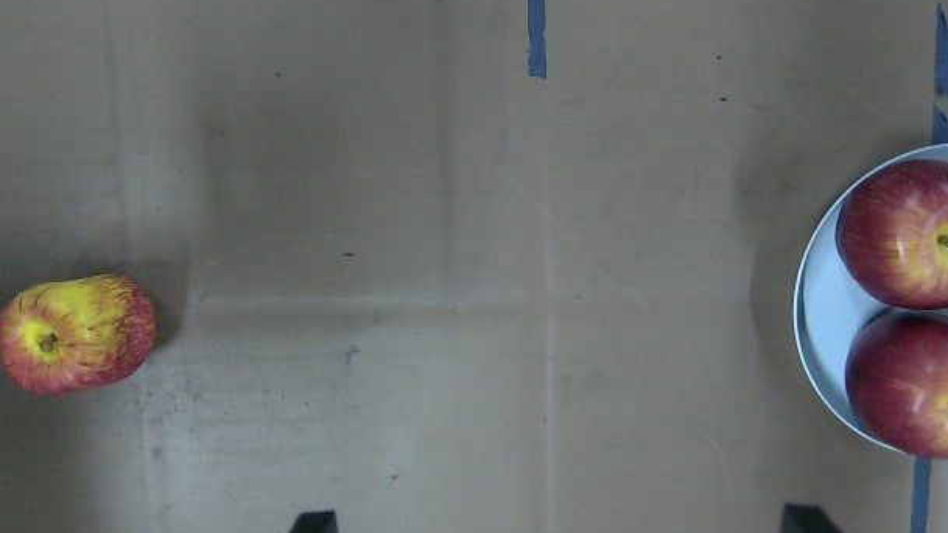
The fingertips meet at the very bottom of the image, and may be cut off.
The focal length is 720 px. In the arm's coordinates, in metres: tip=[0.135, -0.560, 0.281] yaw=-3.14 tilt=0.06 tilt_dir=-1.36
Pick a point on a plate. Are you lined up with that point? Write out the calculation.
Plate: pixel (835, 304)
Going straight down, the gripper lands at: (528, 335)
Error right in the image ≈ 0.181 m
Error up in the image ≈ 0.017 m
Image right, in the arm's axes = (cos(yaw), sin(yaw)) = (cos(-3.14), sin(-3.14)) = (-1.000, -0.002)
Image up, in the arm's axes = (-sin(yaw), cos(yaw)) = (0.002, -1.000)
Move = error right × image right + error up × image up = 0.181 × (-1.000, -0.002) + 0.017 × (0.002, -1.000) = (-0.181, -0.017) m
Goal = tip + move = (0.135, -0.560) + (-0.181, -0.017) = (-0.046, -0.577) m
Distance to move = √((-0.181)² + (-0.017)²) = 0.182 m
Lined up (within 0.02 m)? 0.182 ≥ 0.02, so no
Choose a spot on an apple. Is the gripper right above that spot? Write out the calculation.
Apple: pixel (81, 334)
Going straight down, the gripper lands at: (528, 335)
Error right in the image ≈ -0.234 m
Error up in the image ≈ 0.014 m
Image right, in the arm's axes = (cos(yaw), sin(yaw)) = (cos(-3.14), sin(-3.14)) = (-1.000, -0.002)
Image up, in the arm's axes = (-sin(yaw), cos(yaw)) = (0.002, -1.000)
Move = error right × image right + error up × image up = -0.234 × (-1.000, -0.002) + 0.014 × (0.002, -1.000) = (0.234, -0.014) m
Goal = tip + move = (0.135, -0.560) + (0.234, -0.014) = (0.369, -0.574) m
Distance to move = √(0.234² + (-0.014)²) = 0.234 m
Lined up (within 0.02 m)? 0.234 ≥ 0.02, so no
